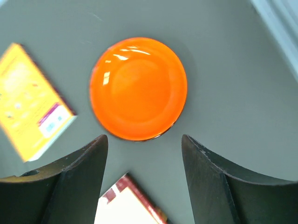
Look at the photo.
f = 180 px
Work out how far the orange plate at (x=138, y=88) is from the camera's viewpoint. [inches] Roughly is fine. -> About 11in.
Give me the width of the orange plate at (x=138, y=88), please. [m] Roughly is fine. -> About 0.15m.
